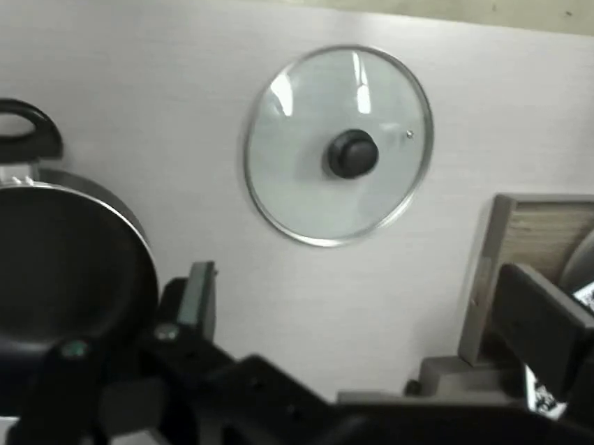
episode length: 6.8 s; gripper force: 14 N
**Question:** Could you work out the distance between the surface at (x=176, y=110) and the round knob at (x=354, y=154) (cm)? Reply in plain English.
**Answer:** The segment joining the surface at (x=176, y=110) and the round knob at (x=354, y=154) has a length of 20.8 centimetres.

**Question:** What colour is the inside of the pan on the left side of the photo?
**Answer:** Black

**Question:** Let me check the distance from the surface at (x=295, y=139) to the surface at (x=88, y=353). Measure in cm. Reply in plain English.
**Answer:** The segment joining the surface at (x=295, y=139) and the surface at (x=88, y=353) has a length of 52.4 centimetres.

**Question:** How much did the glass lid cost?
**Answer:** The photo can't tell us what the lid cost.

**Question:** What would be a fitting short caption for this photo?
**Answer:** Robot gripper above cookware on a table

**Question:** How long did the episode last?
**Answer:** 6.8 s

